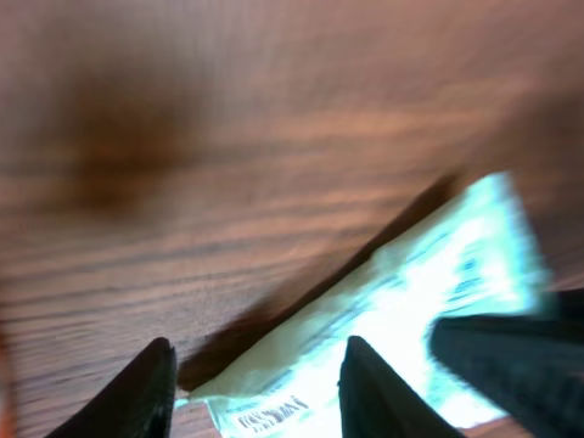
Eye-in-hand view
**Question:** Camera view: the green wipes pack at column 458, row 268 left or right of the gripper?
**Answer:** Right

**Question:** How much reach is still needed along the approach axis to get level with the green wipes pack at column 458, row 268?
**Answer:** 4.4 cm

